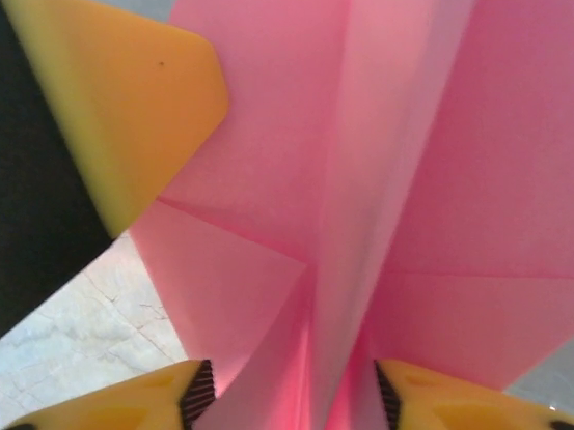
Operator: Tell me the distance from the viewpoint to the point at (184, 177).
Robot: ~10.3 cm
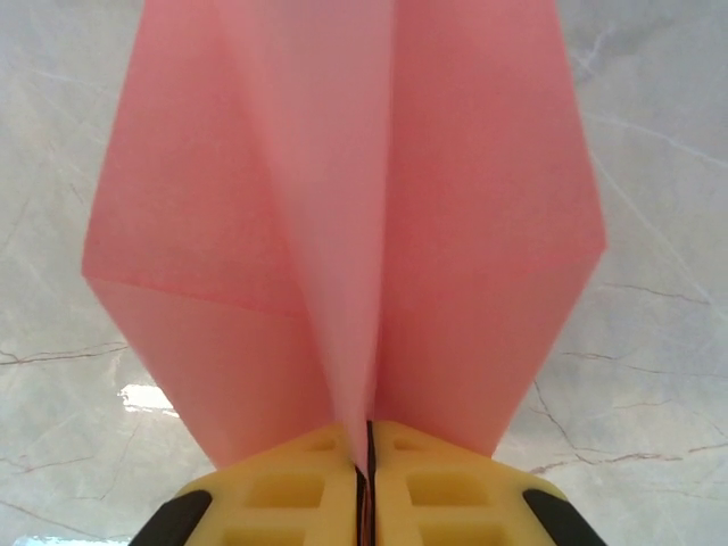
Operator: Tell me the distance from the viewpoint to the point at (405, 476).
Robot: ~6.8 cm
